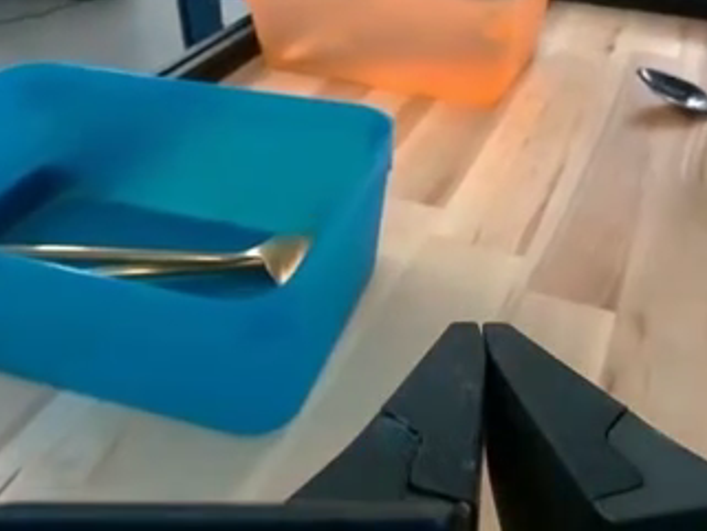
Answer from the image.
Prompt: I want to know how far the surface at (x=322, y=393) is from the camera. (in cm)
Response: Roughly 25.9 centimeters from the viewpoint.

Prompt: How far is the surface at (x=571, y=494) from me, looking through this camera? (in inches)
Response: Roughly 2.5 inches.

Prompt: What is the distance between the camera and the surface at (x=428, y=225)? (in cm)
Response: 33.6 centimeters.

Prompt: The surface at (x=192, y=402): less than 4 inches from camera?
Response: no

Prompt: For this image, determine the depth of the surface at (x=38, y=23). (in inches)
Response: Estimated at 117.7 inches.

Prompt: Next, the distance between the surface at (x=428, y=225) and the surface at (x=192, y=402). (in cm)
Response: 14.5 centimeters or so.

